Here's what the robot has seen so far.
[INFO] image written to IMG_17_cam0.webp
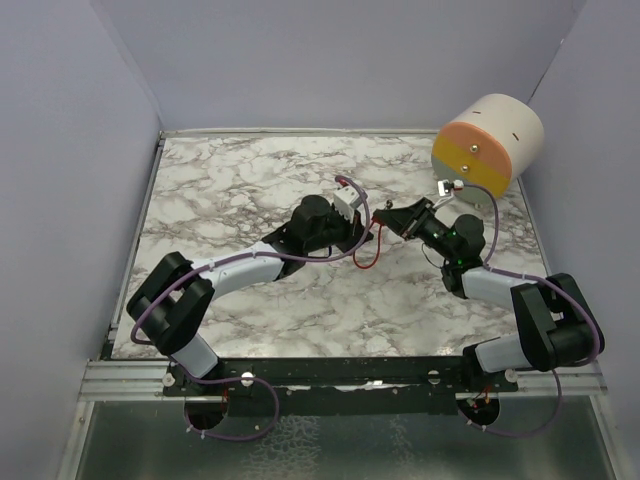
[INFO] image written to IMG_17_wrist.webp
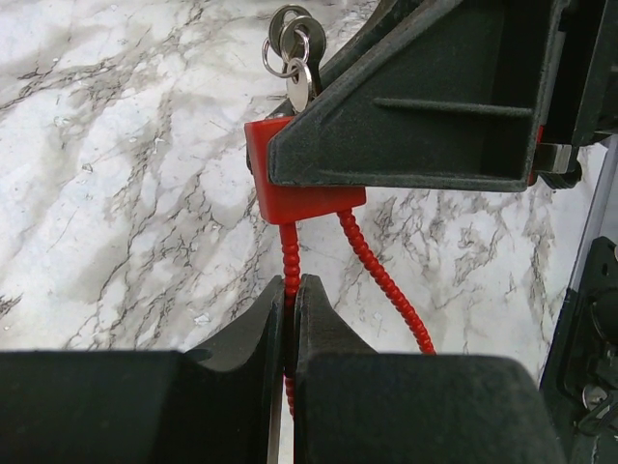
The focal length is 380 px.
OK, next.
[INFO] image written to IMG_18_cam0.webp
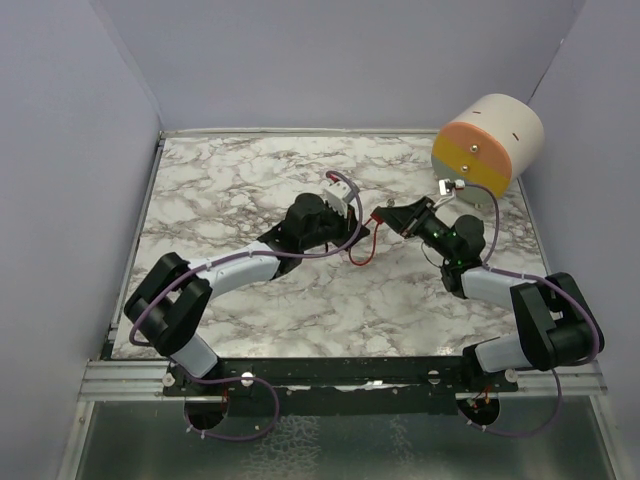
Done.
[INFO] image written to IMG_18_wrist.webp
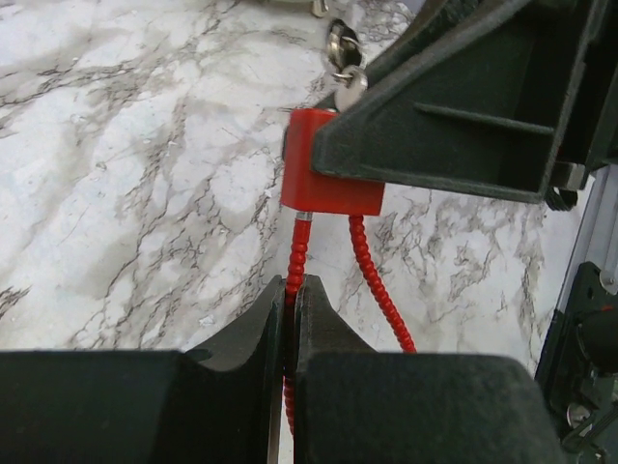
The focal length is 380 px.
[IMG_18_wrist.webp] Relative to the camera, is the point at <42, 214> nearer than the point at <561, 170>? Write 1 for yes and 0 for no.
0

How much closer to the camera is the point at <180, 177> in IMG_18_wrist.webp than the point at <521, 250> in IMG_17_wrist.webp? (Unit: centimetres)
8.4 cm

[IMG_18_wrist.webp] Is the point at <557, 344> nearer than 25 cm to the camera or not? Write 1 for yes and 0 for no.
0

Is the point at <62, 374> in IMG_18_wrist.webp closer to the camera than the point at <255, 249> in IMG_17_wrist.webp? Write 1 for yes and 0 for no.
1

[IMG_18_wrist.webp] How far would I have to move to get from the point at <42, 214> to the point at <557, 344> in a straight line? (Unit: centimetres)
48.2 cm

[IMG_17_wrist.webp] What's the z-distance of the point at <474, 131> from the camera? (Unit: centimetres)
12.1 cm

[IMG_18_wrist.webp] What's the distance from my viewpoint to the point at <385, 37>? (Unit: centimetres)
48.0 cm

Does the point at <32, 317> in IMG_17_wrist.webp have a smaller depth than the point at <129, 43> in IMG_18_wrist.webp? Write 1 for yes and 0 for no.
1

